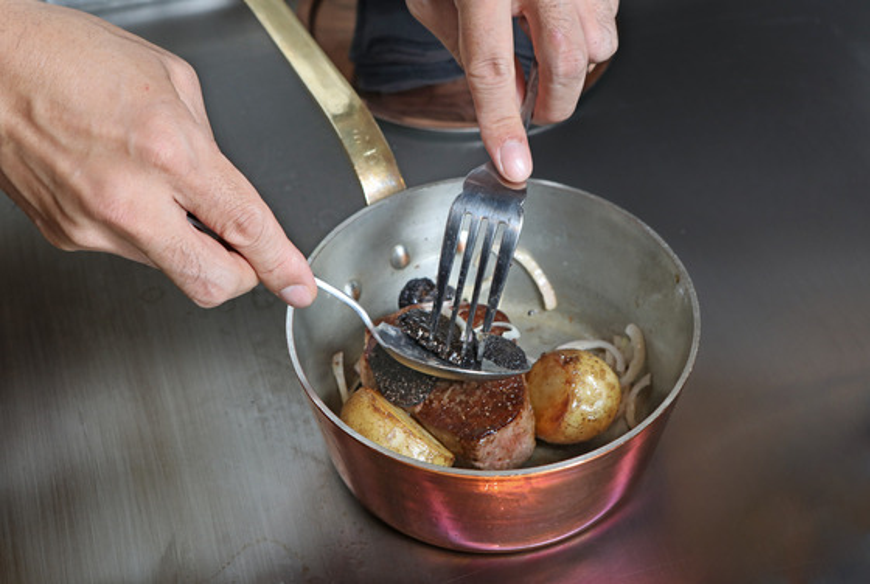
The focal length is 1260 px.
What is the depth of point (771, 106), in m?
0.643
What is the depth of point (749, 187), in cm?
60.2
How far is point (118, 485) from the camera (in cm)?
49.8
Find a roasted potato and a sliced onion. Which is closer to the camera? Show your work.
Roasted potato: pixel (392, 427), depth ≈ 45.2 cm
Sliced onion: pixel (597, 347), depth ≈ 52.1 cm
Comparison: 45.2 < 52.1
Answer: roasted potato
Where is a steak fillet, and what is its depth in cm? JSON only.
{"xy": [460, 410], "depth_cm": 46.4}
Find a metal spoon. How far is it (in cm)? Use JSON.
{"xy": [396, 337], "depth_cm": 47.8}
